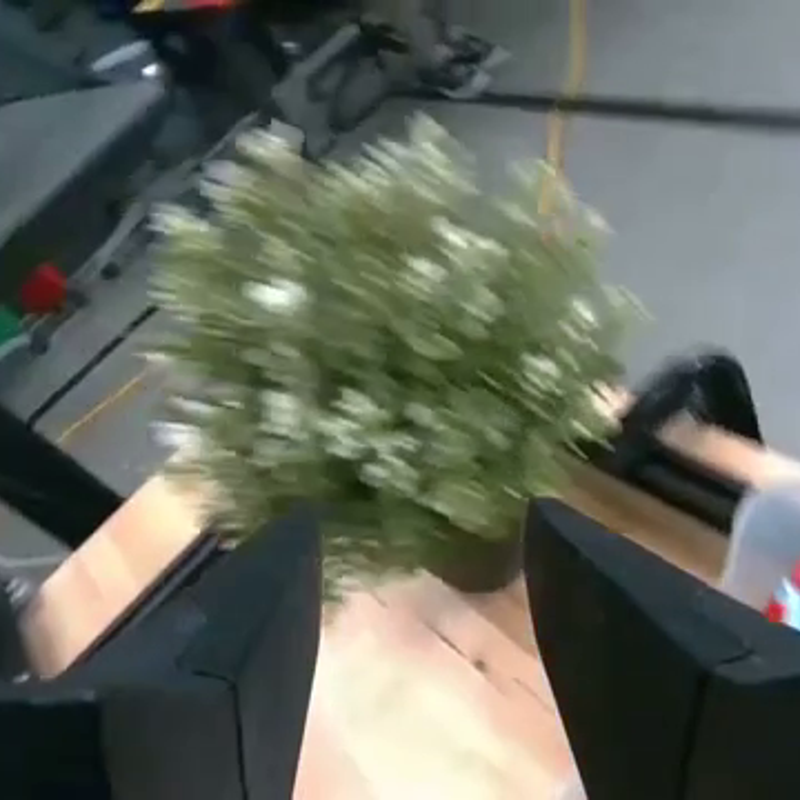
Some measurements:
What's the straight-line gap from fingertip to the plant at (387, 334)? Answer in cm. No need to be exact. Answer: roughly 11 cm
